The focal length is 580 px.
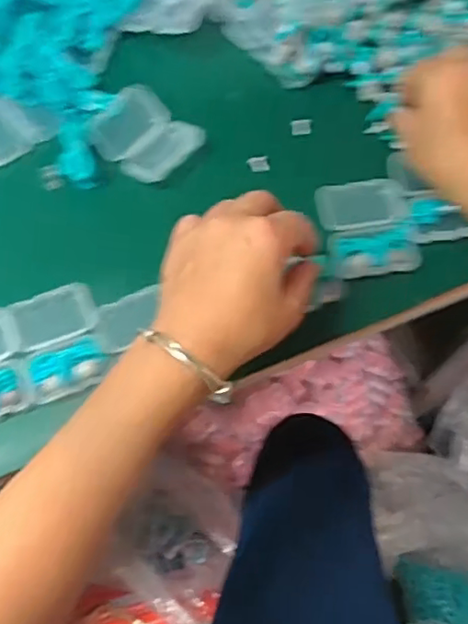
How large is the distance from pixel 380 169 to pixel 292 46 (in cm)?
12.6

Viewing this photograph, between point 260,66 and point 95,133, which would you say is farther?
point 260,66

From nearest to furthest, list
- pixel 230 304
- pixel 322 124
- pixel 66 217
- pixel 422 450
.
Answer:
pixel 230 304 → pixel 66 217 → pixel 322 124 → pixel 422 450

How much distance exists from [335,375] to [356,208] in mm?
627

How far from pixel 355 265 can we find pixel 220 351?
6.63 inches

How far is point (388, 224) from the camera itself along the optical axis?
0.45 meters

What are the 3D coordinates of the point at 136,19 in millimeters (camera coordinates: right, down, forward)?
(-81, -230, 513)

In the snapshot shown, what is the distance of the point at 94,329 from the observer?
15.88 inches

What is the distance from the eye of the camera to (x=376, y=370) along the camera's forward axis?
1066 millimetres

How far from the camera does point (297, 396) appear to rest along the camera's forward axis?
1002 millimetres

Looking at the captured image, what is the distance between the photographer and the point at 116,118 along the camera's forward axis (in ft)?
1.57

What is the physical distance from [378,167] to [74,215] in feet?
0.77

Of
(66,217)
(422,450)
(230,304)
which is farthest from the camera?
(422,450)

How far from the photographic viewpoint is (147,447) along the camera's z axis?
27.2 centimetres

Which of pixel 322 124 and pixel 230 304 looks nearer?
pixel 230 304

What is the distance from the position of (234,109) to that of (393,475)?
0.76m

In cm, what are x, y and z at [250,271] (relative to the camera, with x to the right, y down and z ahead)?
(0.8, -1.9, 31.1)

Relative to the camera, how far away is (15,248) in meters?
0.44

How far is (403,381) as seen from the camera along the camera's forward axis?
1.09 metres

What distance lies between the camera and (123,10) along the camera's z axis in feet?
1.67

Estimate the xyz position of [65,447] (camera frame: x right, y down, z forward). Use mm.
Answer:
(-81, 65, 269)

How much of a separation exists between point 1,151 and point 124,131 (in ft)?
0.32
